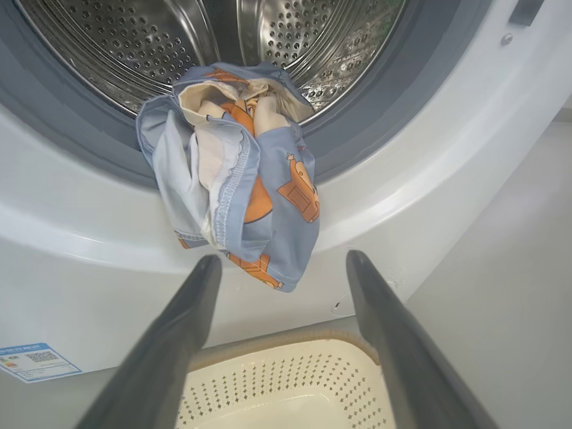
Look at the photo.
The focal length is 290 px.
Operator: How far is the point at 531,46 from where the picture was taken? Round it. Reply in plain English.
Robot: 20 centimeters or so.
Operator: The hanging clothes @ 284,259 to the point at 326,375, how far? Round it. Reply in plain English.
Robot: Just about 23 centimeters.
Operator: Depth-wise, which is further back, the point at 516,271 or the hanging clothes @ 284,259? Reply in plain English.
Robot: The point at 516,271 is the more distant one.
Operator: camera to the point at 285,123 distance pls
Round it. Reply in plain English.
Robot: 23 centimeters from the camera.
